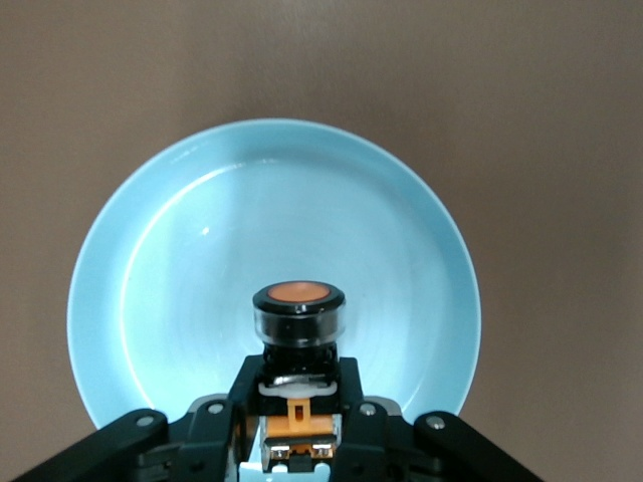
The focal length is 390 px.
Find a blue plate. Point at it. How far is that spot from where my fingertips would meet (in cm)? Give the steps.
Where the fingertips would meet: at (300, 392), depth ≈ 16.4 cm
Blue plate: at (251, 205), depth ≈ 18.4 cm
Ahead = object depth - fingertip depth = 18.4 - 16.4 = 2.0 cm
Right of the fingertips ≈ -2.4 cm
Down from the fingertips ≈ -8.1 cm
Total distance = √(ahead² + right² + down²) = √(2.0² + (-2.4)² + (-8.1)²) = 8.7 cm
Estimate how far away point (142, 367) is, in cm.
18.5
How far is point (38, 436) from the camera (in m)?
0.193
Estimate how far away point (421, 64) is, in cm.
19.0
